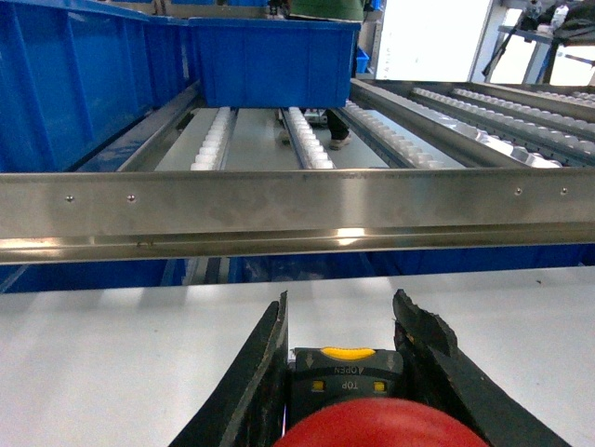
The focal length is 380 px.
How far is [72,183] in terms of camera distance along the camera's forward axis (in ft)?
1.126

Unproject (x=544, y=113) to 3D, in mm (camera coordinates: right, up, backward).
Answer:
(588, 296, -930)

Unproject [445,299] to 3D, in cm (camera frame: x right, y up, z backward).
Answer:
(17.7, -8.6, -48.1)

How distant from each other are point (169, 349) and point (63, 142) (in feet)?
0.819

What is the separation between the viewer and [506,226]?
434 millimetres

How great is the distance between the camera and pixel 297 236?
404mm

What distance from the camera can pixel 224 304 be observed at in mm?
455

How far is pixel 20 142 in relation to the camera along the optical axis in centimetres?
34.0

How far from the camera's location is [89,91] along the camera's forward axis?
0.460 meters

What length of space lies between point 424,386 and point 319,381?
0.023 m

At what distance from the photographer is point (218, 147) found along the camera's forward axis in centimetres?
55.9

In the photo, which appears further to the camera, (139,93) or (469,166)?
(139,93)

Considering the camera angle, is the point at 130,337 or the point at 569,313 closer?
the point at 130,337

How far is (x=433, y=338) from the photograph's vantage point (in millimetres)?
78

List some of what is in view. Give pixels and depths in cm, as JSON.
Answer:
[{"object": "red button", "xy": [381, 426], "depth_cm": 5.7}]

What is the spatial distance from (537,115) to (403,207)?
762 mm

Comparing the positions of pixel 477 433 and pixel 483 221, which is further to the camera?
pixel 483 221

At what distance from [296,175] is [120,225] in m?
0.180
